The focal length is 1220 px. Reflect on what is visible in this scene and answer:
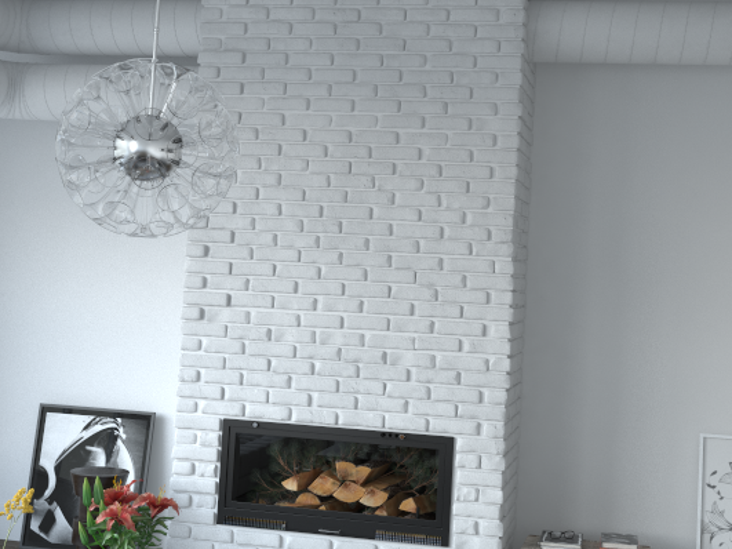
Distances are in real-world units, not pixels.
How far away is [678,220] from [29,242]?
3621 mm

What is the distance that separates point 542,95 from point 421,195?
972 mm

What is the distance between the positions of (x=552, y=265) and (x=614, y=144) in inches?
27.8

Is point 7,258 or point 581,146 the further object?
point 7,258

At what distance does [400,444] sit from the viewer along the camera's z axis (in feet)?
19.5

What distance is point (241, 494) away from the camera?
6127mm

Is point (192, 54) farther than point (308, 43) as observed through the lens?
Yes

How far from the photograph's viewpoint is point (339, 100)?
6.01 metres

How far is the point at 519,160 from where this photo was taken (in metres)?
5.80

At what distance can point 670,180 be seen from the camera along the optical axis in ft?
20.3

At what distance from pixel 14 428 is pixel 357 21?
306 centimetres

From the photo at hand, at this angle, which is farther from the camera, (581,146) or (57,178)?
(57,178)

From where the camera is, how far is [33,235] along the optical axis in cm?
705

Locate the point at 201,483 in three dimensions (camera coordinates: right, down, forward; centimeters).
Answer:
(-81, 102, 615)

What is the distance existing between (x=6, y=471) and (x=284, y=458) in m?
1.92

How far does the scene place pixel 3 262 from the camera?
709cm

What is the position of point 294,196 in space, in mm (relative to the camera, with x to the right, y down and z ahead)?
(-354, -387, 6059)

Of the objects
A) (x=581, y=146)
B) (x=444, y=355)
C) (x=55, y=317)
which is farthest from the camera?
(x=55, y=317)

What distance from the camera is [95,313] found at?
6951mm

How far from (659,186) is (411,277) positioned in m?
1.40

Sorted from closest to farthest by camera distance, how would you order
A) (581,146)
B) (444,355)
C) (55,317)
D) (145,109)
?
(145,109) < (444,355) < (581,146) < (55,317)

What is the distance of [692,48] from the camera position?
18.9ft

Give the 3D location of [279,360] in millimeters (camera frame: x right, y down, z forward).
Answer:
(-425, 419, 6073)
